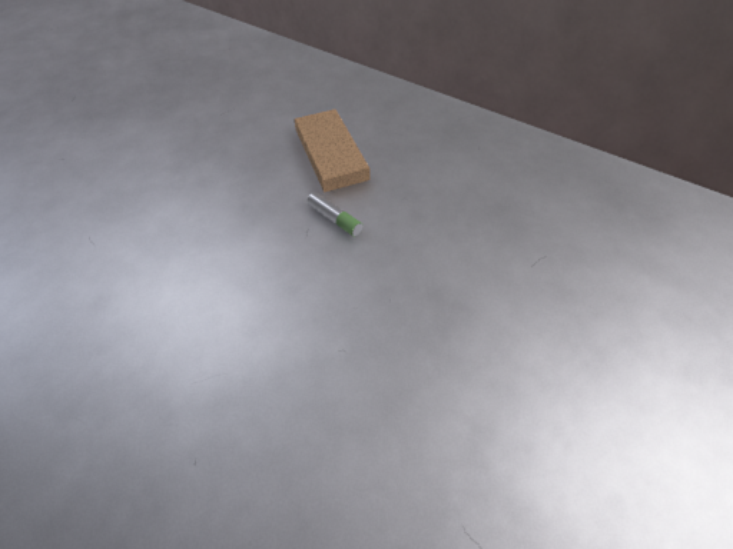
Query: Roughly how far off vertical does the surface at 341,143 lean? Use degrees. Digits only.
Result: 90
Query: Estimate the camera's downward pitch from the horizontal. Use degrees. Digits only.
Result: 54
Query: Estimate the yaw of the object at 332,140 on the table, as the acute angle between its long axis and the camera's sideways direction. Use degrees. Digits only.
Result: 70
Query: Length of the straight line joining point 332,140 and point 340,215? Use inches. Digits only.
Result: 3.0
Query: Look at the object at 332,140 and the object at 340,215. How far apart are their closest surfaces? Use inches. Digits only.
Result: 0.3
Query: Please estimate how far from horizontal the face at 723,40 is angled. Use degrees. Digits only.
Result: 90
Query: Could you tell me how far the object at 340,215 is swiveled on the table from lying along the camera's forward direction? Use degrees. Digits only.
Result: 45
